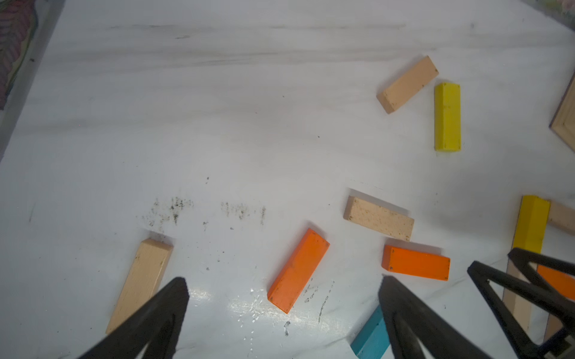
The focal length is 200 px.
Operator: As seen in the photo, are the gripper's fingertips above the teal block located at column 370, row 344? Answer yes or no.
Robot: yes
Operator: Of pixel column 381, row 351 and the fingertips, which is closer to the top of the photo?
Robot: the fingertips
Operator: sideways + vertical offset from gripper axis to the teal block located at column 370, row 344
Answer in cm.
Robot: right 10.3 cm and down 19.2 cm
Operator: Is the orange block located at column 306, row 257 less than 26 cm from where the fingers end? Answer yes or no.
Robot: yes
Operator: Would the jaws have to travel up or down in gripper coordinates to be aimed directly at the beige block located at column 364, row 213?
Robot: down
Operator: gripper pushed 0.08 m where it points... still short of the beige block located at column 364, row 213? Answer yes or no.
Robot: yes
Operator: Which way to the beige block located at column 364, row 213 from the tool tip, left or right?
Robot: right
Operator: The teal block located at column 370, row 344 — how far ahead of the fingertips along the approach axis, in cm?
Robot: 6.7 cm
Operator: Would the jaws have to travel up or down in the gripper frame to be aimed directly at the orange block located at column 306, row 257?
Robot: down
